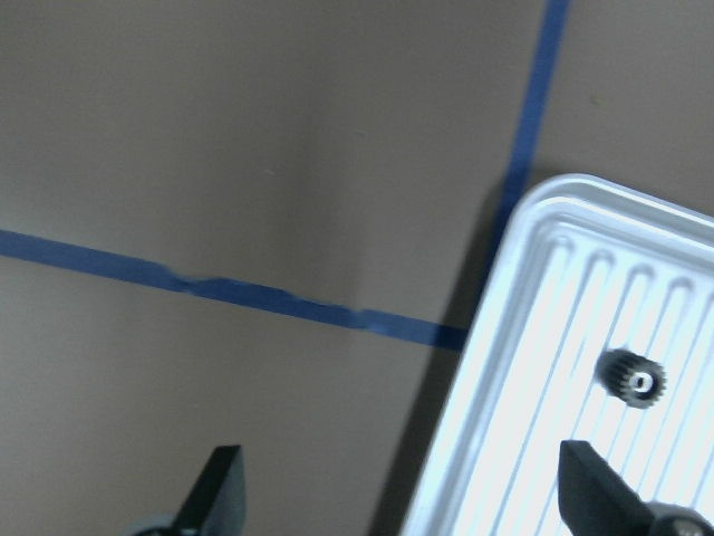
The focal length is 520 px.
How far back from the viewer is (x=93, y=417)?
0.21 m

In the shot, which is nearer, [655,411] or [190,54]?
[190,54]

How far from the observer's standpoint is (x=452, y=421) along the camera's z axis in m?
0.22

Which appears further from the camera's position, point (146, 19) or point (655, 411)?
point (655, 411)

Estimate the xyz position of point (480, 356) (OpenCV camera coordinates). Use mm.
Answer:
(52, 38, 223)

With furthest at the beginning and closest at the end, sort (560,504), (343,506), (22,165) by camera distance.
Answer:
(343,506) → (22,165) → (560,504)

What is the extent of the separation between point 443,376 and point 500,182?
0.287ft

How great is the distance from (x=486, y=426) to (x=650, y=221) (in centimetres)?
11.5

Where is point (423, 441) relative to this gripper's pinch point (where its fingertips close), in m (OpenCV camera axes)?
(0.016, 0.019, 0.068)

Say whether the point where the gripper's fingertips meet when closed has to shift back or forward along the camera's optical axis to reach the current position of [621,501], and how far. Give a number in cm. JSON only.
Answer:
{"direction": "back", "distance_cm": 4.8}

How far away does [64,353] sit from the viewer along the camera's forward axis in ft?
0.69

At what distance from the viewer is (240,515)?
14.2 cm

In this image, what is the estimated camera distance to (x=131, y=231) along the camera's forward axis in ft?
0.69

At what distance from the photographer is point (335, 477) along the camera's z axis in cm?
22.6

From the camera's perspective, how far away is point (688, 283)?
232 millimetres

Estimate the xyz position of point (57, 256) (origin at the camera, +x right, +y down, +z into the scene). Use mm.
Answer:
(-121, -5, 208)

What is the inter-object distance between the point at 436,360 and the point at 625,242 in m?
0.10

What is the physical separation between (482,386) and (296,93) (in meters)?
0.15

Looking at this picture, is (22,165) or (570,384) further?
(570,384)

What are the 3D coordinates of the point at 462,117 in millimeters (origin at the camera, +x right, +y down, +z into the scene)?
(44, -63, 219)

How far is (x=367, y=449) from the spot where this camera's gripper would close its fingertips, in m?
0.07

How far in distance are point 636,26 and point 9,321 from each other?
0.950 feet

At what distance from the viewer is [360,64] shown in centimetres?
21.4

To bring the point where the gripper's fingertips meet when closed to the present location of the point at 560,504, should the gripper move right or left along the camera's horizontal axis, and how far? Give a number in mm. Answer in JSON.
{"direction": "right", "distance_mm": 45}

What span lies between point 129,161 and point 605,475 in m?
0.20

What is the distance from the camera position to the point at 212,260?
21.4 cm

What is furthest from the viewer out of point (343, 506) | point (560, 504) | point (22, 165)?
point (343, 506)
